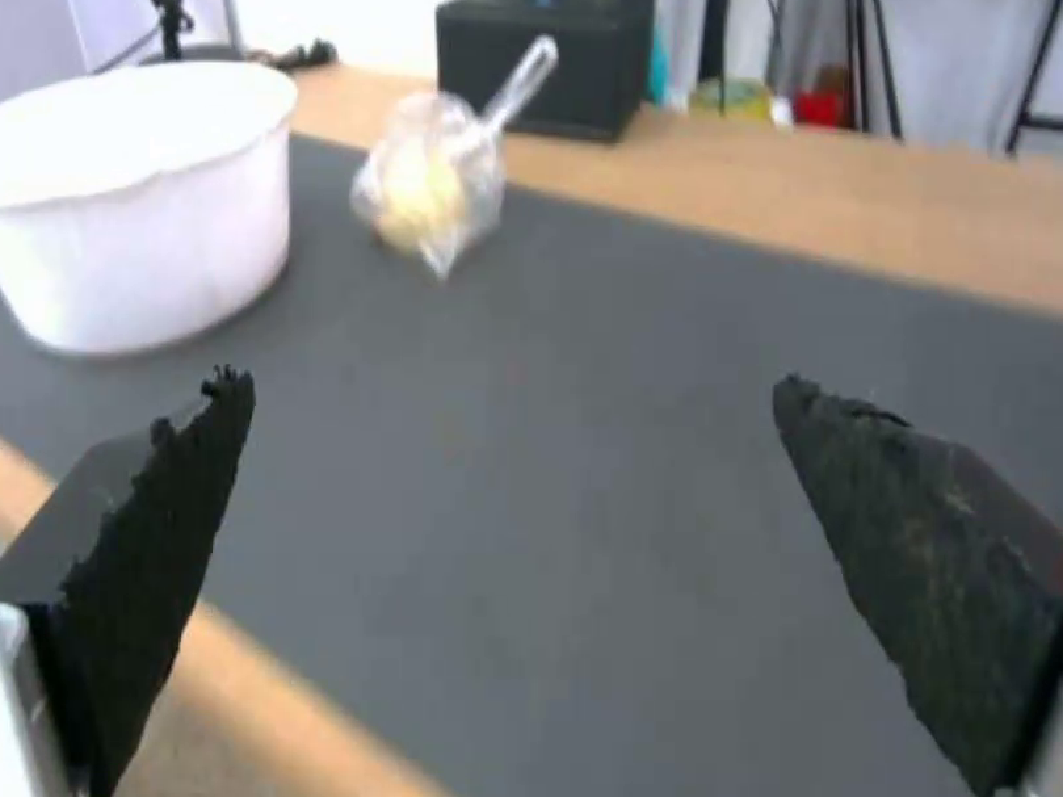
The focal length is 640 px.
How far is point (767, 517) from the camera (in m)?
0.299
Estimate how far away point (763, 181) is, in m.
0.563
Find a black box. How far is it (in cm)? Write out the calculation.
Pixel: (589, 97)
Opposite edges: (437, 52), (648, 67)
Apparent span = sqrt((648 - 437)^2 + (67 - 52)^2) = 212 px
Physical span: about 22.6 cm
Depth = focal length * physical span / apparent span = 640 * 22.6 / 212 = 68.2 cm
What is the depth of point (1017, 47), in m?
2.303
